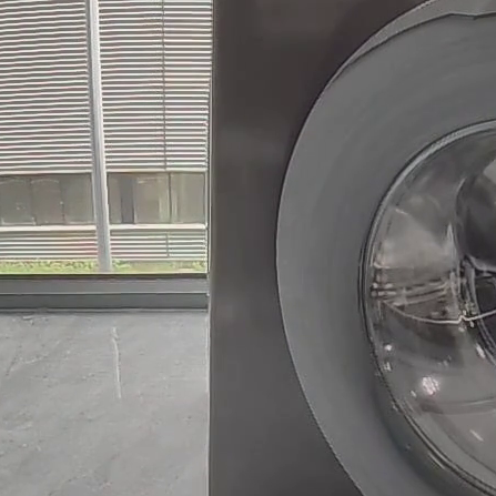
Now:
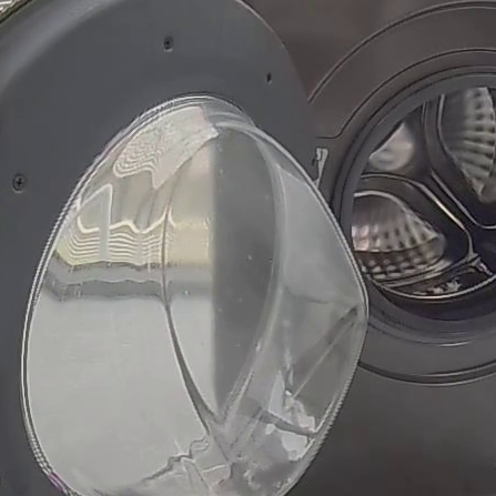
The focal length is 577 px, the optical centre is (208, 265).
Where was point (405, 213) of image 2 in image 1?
[420, 229]
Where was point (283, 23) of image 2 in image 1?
[293, 25]
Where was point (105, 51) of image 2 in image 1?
moved
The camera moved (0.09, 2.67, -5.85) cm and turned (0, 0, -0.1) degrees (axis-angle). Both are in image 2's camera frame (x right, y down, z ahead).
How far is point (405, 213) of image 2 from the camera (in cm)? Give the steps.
Same point in image 1: (420, 229)
Lens distortion: too large to triangulate
Depth by eye ≈ 69.3 cm
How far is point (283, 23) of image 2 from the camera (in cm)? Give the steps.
Same point in image 1: (293, 25)
Lens distortion: too large to triangulate
Depth by eye ≈ 53.1 cm
